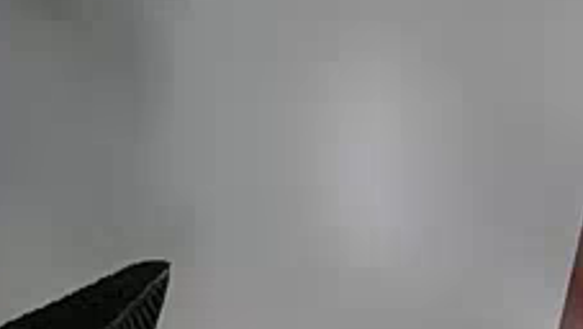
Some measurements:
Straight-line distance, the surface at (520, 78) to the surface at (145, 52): 9.8 inches.
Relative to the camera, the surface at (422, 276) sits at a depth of 15.3 inches.
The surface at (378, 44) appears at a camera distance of 11.1 inches.
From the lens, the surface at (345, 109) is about 11.3 inches away.
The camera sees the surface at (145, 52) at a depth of 8.8 inches.
